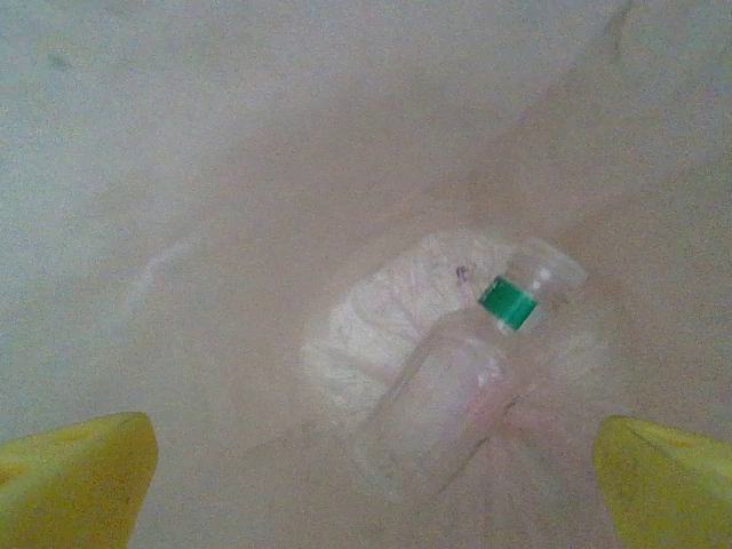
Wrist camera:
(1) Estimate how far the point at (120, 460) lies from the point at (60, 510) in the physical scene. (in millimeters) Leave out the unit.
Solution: 15
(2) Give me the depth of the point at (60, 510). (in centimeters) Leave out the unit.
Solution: 6.7
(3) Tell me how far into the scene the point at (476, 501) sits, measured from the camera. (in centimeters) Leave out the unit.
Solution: 28.5
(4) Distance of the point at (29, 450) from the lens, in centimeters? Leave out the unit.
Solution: 7.3
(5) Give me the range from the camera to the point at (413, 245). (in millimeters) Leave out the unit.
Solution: 316
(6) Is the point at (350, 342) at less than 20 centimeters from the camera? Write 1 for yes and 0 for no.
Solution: 0
